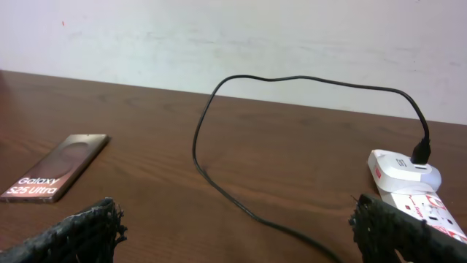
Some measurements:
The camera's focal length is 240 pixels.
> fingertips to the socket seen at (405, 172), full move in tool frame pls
You'd move 21.6 cm right, 9.7 cm down and 17.4 cm forward.
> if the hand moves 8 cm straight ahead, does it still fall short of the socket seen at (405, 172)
yes
